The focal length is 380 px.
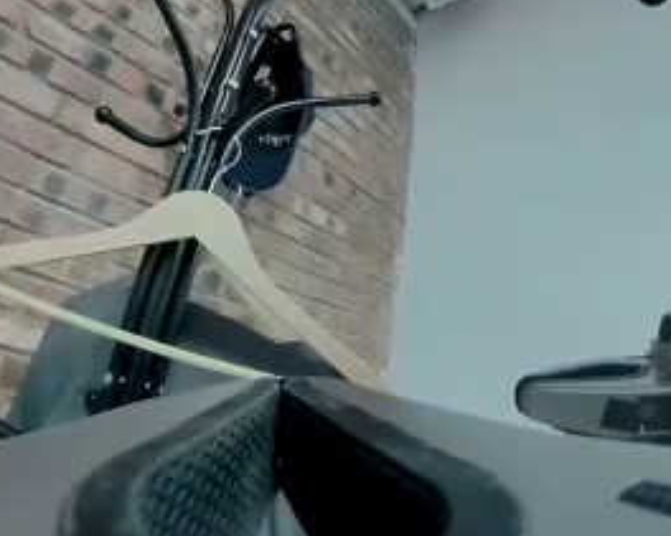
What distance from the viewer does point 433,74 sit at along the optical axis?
4.622 ft

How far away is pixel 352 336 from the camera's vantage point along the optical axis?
108.3 centimetres

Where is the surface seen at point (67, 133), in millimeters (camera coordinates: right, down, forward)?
(-429, -205, 496)

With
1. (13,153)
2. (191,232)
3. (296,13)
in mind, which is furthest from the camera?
(296,13)

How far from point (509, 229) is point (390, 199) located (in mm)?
384

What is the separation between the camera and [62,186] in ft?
1.64

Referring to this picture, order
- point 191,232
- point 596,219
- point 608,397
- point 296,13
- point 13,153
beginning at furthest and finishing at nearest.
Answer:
point 596,219 > point 296,13 > point 13,153 > point 191,232 > point 608,397

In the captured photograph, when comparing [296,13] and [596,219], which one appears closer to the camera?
[296,13]

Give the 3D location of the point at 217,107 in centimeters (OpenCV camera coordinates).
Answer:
(-13.3, -18.1, 39.5)

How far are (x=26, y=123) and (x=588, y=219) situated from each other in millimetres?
1329

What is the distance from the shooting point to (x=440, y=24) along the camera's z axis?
143.8 cm

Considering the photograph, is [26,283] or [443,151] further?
[443,151]

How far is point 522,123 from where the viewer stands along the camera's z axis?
1.18 meters

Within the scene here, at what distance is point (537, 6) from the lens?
47.37 inches

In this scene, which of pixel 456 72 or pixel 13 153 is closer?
pixel 13 153

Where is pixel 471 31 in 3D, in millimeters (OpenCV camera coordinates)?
(585, -931, 1353)

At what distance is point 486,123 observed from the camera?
1.25 meters

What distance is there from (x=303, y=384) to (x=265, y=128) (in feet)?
1.82

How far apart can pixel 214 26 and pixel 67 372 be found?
0.74 meters

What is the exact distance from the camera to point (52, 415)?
0.38m

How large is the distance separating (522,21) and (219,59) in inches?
53.88

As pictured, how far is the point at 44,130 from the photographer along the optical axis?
0.47 metres

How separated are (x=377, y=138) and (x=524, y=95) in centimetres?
54.7
